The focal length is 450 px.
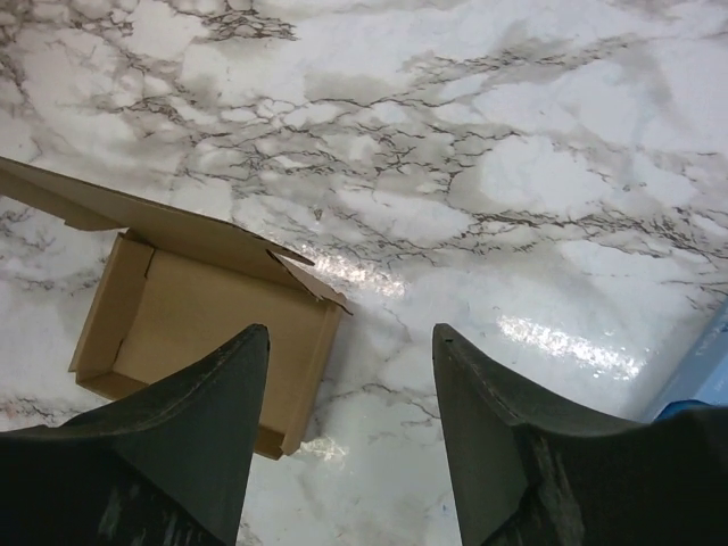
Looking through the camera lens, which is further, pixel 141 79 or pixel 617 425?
pixel 141 79

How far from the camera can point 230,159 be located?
0.904 feet

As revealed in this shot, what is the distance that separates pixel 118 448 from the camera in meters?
0.059

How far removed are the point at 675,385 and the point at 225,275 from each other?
9.27 inches

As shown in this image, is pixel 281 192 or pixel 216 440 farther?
pixel 281 192

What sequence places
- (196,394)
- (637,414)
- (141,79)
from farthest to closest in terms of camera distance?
(141,79), (637,414), (196,394)

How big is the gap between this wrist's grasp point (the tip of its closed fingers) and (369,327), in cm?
9.4

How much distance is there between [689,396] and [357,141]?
8.06 inches

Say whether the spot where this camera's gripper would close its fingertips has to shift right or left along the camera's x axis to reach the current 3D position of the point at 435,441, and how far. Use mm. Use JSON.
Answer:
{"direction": "right", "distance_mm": 41}

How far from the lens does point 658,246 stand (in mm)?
221

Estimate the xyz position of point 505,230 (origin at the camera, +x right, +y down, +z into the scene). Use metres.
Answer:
(0.073, -0.024, 0.237)

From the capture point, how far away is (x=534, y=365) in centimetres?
22.3

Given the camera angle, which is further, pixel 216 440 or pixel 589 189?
pixel 589 189

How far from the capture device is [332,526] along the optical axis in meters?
0.229

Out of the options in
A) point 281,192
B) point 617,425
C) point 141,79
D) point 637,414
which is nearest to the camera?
point 617,425

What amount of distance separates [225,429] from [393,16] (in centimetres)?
26.1

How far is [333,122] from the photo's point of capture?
0.266m

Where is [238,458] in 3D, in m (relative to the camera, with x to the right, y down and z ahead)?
(-0.033, 0.046, 0.112)

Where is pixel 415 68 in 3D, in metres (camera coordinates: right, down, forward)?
(0.029, -0.122, 0.262)

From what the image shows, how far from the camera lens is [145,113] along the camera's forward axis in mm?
294

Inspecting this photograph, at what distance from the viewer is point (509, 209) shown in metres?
0.238

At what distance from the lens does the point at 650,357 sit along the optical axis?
0.701 feet

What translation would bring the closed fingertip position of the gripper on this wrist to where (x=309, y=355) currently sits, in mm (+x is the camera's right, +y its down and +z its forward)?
(-25, 24, 96)

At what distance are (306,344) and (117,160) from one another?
0.179 metres

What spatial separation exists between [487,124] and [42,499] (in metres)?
0.249

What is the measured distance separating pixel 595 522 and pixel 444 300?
18.8 cm

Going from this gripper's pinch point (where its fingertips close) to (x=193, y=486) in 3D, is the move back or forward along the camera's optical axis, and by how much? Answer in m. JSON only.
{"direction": "back", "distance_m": 0.065}
